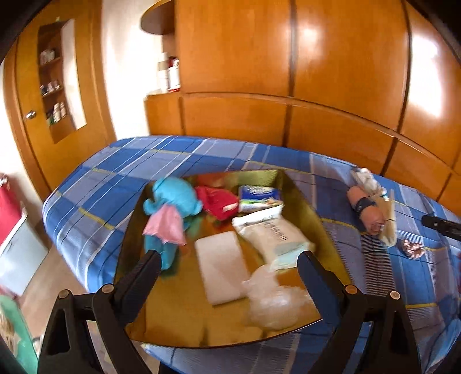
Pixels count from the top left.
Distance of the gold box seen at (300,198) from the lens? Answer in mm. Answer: 280 mm.
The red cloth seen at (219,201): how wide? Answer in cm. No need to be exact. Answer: 6 cm.
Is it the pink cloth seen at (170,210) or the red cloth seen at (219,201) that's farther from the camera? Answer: The red cloth.
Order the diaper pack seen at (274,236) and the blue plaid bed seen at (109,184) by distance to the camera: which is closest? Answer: The diaper pack.
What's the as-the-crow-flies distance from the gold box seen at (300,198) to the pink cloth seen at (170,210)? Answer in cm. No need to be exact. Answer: 21 cm.
